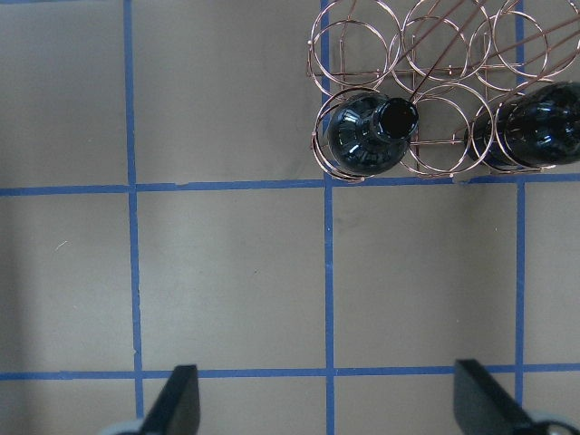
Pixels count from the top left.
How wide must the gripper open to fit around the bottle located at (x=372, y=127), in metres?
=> About 0.069 m.
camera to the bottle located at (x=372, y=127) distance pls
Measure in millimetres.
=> About 280 mm.
